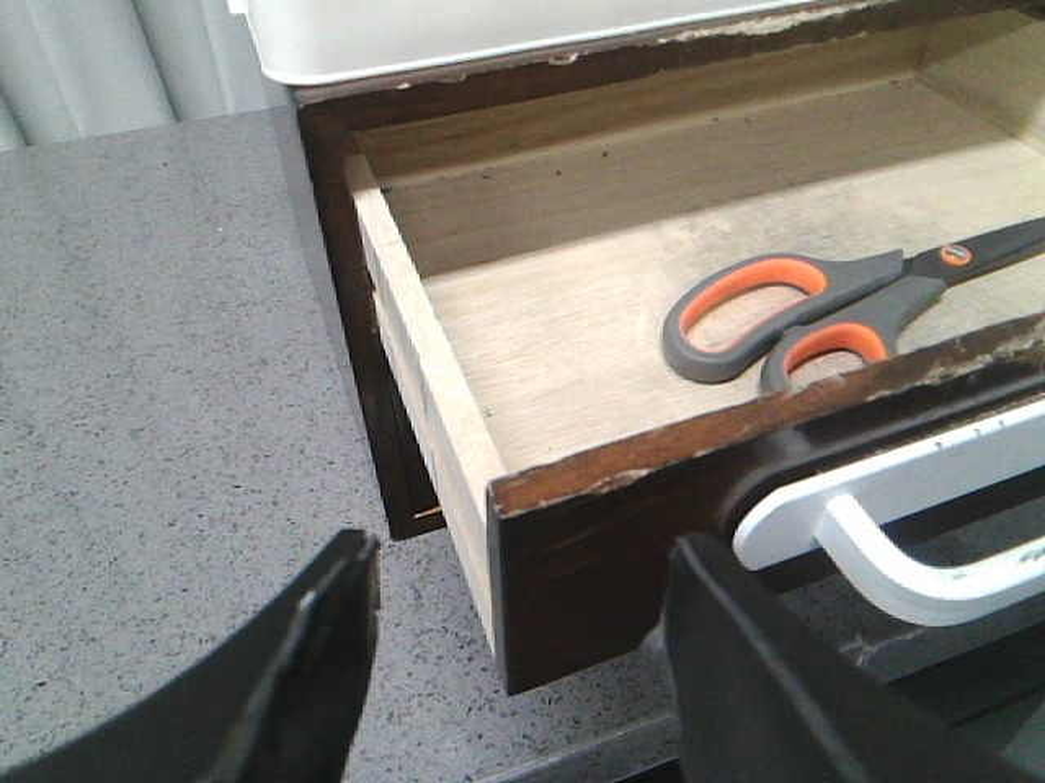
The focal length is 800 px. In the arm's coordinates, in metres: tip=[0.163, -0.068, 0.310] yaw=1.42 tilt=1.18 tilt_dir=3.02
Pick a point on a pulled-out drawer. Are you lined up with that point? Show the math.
Pulled-out drawer: at (653, 490)
Spot straight below the gripper: below the picture
Offset right in the picture ≈ 0.025 m
Offset up in the picture ≈ 0.036 m
Picture right, in the arm's axes = (cos(yaw), sin(yaw)) = (cos(1.42), sin(1.42)) = (0.150, 0.989)
Picture up, in the arm's axes = (-sin(yaw), cos(yaw)) = (-0.989, 0.150)
Move = offset right × picture right + offset up × picture up = 0.025 × (0.150, 0.989) + 0.036 × (-0.989, 0.150) = (-0.032, 0.030) m
Goal = tip + move = (0.163, -0.068) + (-0.032, 0.030) = (0.131, -0.038) m
Distance to move = √((-0.032)² + 0.030²) = 0.044 m
Lined up (within 0.02 m)? 0.044 ≥ 0.02, so no
